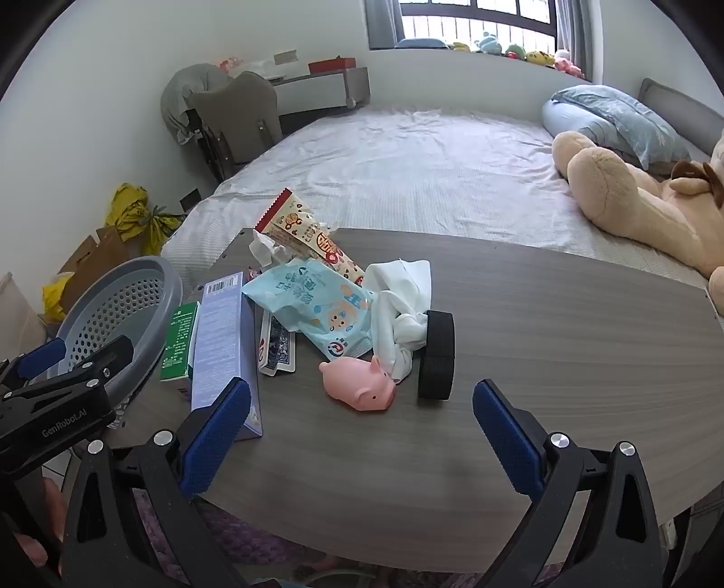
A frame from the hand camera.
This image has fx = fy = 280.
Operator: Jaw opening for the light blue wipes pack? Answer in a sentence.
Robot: The span of the light blue wipes pack from edge to edge is 0.053 m.
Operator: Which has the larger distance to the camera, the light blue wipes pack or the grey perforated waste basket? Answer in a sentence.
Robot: Ranking the light blue wipes pack and the grey perforated waste basket by depth, the farther comes out as the grey perforated waste basket.
